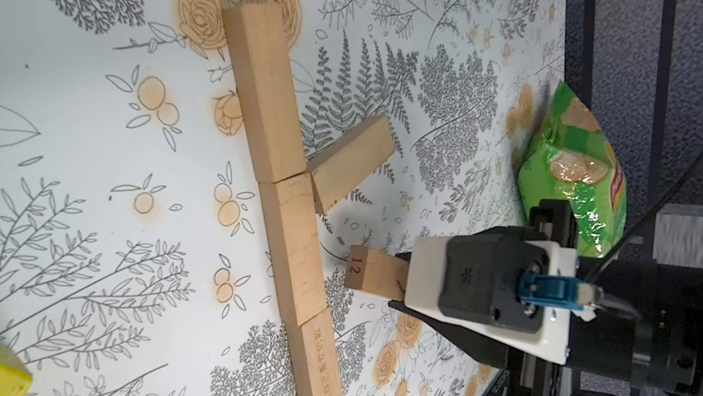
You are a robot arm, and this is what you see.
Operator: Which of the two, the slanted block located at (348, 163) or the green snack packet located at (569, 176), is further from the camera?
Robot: The green snack packet is the farther one.
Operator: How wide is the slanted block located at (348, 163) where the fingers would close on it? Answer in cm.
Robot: 2.9 cm or so.
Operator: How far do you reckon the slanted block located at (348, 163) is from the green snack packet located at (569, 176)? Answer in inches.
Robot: The distance is about 11.6 in.
